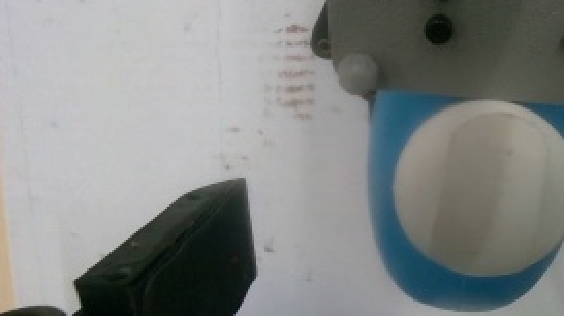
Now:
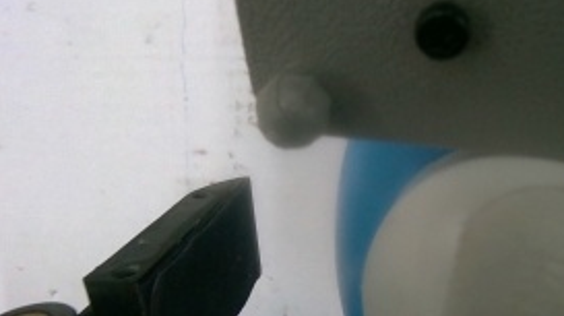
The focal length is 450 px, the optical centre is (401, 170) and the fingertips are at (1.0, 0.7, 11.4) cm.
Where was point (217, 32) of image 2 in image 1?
[248, 20]
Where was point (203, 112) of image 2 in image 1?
[236, 93]
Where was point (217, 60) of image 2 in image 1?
[249, 46]
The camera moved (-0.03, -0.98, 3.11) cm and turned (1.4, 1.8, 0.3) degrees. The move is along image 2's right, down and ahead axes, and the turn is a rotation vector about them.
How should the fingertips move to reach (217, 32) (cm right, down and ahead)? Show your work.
Match in image 1: (248, 20)
Lens distortion: small
With the camera's turn undone = (248, 20) rotated by (-1.4, -1.8, -0.3) degrees = (233, 31)
Parallax in x = 233 − 217 = 16 px
Pixels from centre = 233 − 401 = -168 px
Depth = (focal length × move right − pixels from centre × move ahead) ÷ parallax = (450 × (-0.03) − (-168) × 3.11) ÷ 16 = (-13.5 − (-522.48)) ÷ 16 = 508.98 ÷ 16 = 31.8 cm
Right of the camera ≈ -13.1 cm
Down from the camera ≈ -9.9 cm
From the fingertips = (right, down, depth) − fingertips = (-13.1, -9.9, 31.8) − (1.0, 0.7, 11.4) = (-14.1, -10.6, 20.4) cm
Between the fingers? no
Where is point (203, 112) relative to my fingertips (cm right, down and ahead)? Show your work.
Match in image 1: (236, 93)
Lens distortion: small
With the camera's turn undone = (236, 93) rotated by (-1.4, -1.8, -0.3) degrees = (220, 104)
Parallax in x = 220 − 203 = 17 px
Pixels from centre = 220 − 401 = -181 px
Depth = (focal length × move right − pixels from centre × move ahead) ÷ parallax = (450 × (-0.03) − (-181) × 3.11) ÷ 17 = (-13.5 − (-562.91)) ÷ 17 = 549.41 ÷ 17 = 32.3 cm
Right of the camera = (x − centre x) × depth ÷ focal length = (203 − 401) × 32.3 ÷ 450 = -14.2 cm
Down from the camera = (y − centre y) × depth ÷ focal length = (112 − 170) × 32.3 ÷ 450 = -4.2 cm
From the fingertips = (right, down, depth) − fingertips = (-14.2, -4.2, 32.3) − (1.0, 0.7, 11.4) = (-15.2, -4.9, 20.9) cm
Between the fingers? no
